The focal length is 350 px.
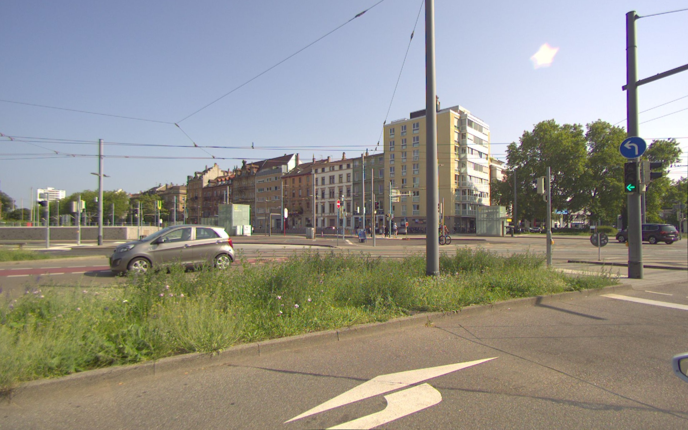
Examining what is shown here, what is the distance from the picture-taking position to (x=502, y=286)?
706 cm

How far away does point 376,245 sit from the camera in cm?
2339

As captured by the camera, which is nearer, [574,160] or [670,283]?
[670,283]

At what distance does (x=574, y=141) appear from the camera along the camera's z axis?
56.8m

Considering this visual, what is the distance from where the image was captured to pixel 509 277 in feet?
24.7

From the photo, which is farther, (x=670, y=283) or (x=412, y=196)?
(x=412, y=196)

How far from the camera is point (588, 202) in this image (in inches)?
2150

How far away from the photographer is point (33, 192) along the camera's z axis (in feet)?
74.7

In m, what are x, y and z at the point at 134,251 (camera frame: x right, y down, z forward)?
(-6.13, 0.95, 10.19)

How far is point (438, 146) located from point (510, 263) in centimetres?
6285

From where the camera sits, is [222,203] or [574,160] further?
[574,160]

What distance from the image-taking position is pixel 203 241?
442 inches

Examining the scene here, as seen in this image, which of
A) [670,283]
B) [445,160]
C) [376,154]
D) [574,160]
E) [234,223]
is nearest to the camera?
[670,283]

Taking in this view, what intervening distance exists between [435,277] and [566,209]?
250ft

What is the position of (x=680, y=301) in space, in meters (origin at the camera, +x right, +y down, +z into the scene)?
(6.34, 1.52, 6.70)

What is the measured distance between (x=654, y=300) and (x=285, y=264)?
7.02 meters

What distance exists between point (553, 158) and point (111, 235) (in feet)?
208

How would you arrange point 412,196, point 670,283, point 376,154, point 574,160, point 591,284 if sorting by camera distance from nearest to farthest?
point 591,284 < point 670,283 < point 574,160 < point 412,196 < point 376,154

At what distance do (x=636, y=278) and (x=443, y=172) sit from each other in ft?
199

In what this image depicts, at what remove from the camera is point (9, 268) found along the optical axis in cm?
1072

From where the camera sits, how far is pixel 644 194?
2446 inches

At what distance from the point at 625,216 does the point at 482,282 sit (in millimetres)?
81447

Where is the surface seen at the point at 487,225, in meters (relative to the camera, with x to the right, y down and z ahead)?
(20.37, 1.15, 51.13)
